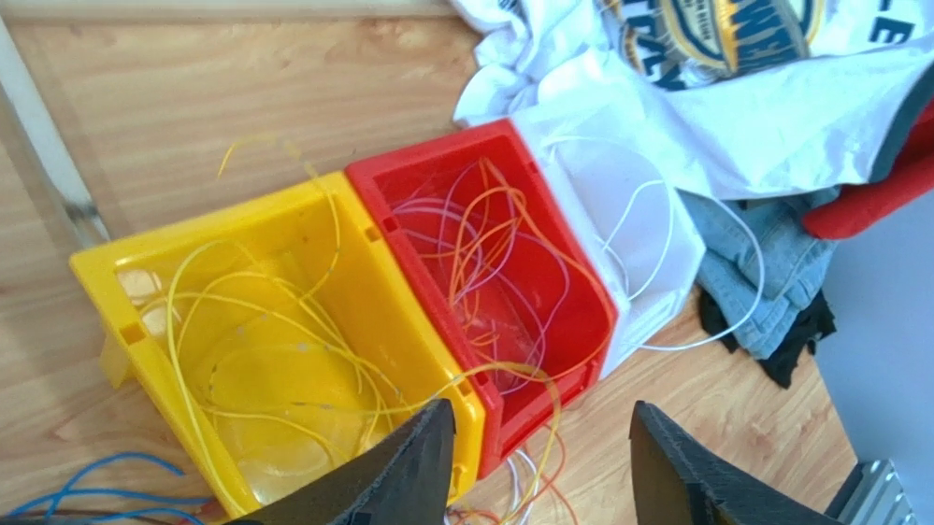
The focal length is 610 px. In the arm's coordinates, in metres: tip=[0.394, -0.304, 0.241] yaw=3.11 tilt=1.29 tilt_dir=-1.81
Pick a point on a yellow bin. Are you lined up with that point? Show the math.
Yellow bin: at (261, 351)
Where the gripper would land if lowered vertically: (290, 491)
Gap right in the picture ≈ -0.027 m
Gap up in the picture ≈ 0.070 m
Picture right, in the arm's axes = (cos(yaw), sin(yaw)) = (cos(3.11), sin(3.11)) = (-1.000, 0.032)
Picture up, in the arm's axes = (-sin(yaw), cos(yaw)) = (-0.032, -1.000)
Move = gap right × picture right + gap up × picture up = -0.027 × (-1.000, 0.032) + 0.070 × (-0.032, -1.000) = (0.025, -0.071) m
Target = tip + move = (0.394, -0.304) + (0.025, -0.071) = (0.419, -0.375) m
Distance to move = √(0.025² + (-0.071)²) = 0.075 m
Lined up (within 0.02 m)? 0.075 ≥ 0.02, so no
